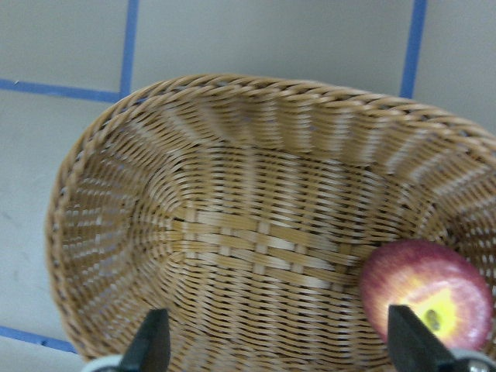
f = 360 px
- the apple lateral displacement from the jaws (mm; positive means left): -96
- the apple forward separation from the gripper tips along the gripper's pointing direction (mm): 68
